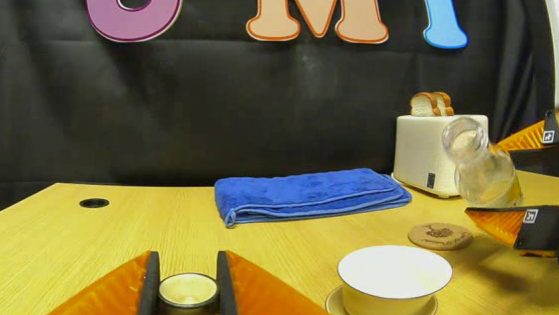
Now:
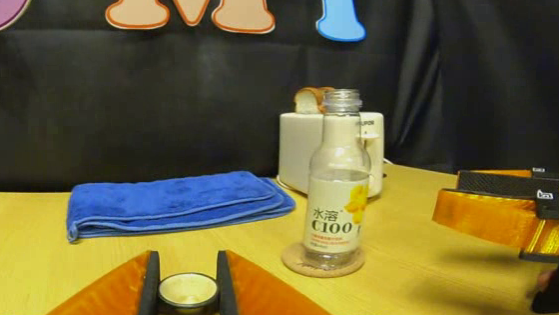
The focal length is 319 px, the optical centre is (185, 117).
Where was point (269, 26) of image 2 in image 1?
[383, 36]
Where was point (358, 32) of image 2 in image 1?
[461, 39]
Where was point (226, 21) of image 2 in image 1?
[347, 33]
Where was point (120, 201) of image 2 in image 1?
[263, 192]
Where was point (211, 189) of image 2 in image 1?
[340, 183]
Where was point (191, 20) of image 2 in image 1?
[318, 32]
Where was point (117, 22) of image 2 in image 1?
[256, 34]
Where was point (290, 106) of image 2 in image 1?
[407, 109]
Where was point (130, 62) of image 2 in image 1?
[266, 69]
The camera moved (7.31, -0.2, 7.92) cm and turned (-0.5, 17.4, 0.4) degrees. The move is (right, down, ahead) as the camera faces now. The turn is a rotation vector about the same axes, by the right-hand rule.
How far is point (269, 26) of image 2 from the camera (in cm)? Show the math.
In image 1: (383, 36)
Lens distortion: too large to triangulate
Depth: about 60.9 cm
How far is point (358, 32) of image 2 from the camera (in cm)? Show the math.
In image 1: (461, 39)
Lens distortion: too large to triangulate
Depth: about 66.1 cm
